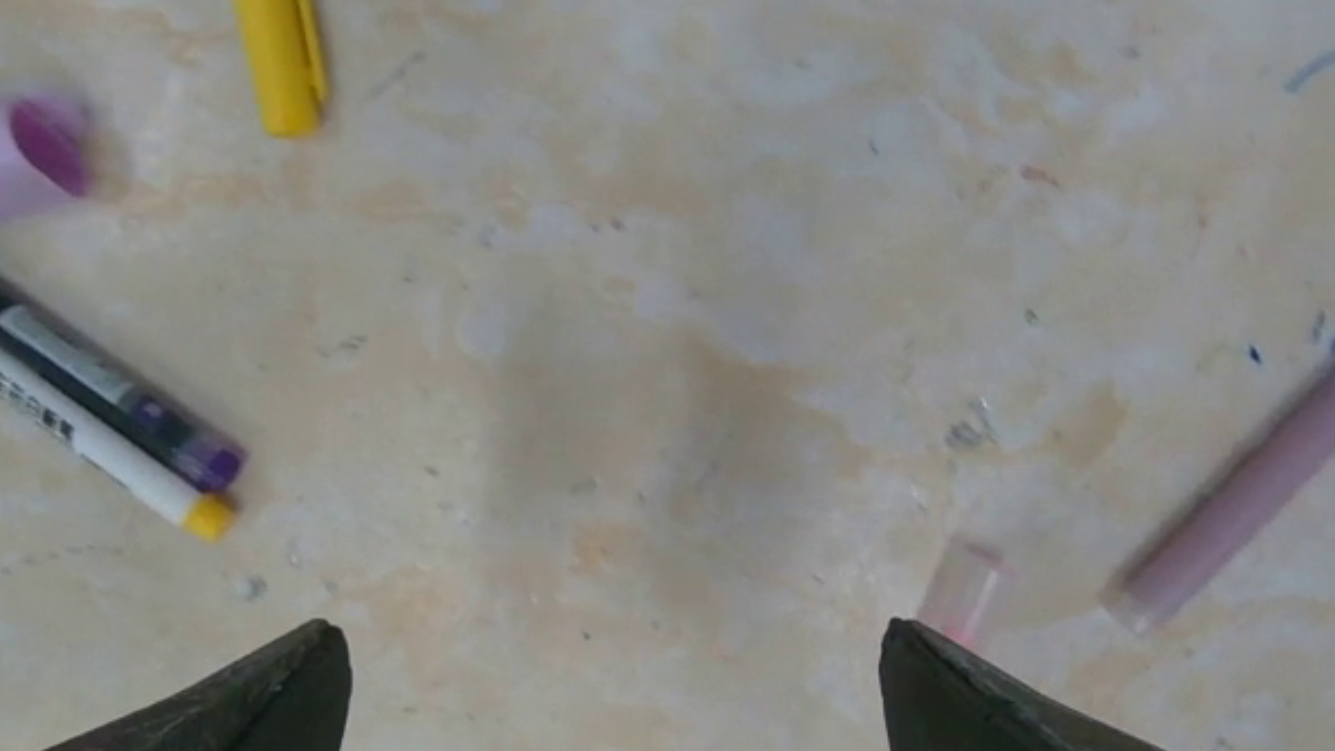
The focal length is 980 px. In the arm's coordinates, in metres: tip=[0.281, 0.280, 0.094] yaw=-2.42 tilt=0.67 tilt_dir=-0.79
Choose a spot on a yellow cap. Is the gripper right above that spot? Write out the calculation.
Yellow cap: at (297, 95)
Where the gripper would land: (634, 527)
Offset right in the image ≈ -0.068 m
Offset up in the image ≈ 0.092 m
Image right, in the arm's axes = (cos(yaw), sin(yaw)) = (cos(-2.42), sin(-2.42)) = (-0.751, -0.661)
Image up, in the arm's axes = (-sin(yaw), cos(yaw)) = (0.661, -0.751)
Move = offset right × image right + offset up × image up = -0.068 × (-0.751, -0.661) + 0.092 × (0.661, -0.751) = (0.112, -0.024) m
Target = tip + move = (0.281, 0.280) + (0.112, -0.024) = (0.393, 0.256) m
Distance to move = √(0.112² + (-0.024)²) = 0.115 m
Lined up (within 0.02 m)? 0.115 ≥ 0.02, so no
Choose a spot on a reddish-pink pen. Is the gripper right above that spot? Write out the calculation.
Reddish-pink pen: at (1176, 567)
Where the gripper would land: (634, 527)
Offset right in the image ≈ 0.122 m
Offset up in the image ≈ -0.006 m
Image right, in the arm's axes = (cos(yaw), sin(yaw)) = (cos(-2.42), sin(-2.42)) = (-0.751, -0.661)
Image up, in the arm's axes = (-sin(yaw), cos(yaw)) = (0.661, -0.751)
Move = offset right × image right + offset up × image up = 0.122 × (-0.751, -0.661) + (-0.006) × (0.661, -0.751) = (-0.096, -0.076) m
Target = tip + move = (0.281, 0.280) + (-0.096, -0.076) = (0.185, 0.204) m
Distance to move = √((-0.096)² + (-0.076)²) = 0.122 m
Lined up (within 0.02 m)? 0.122 ≥ 0.02, so no
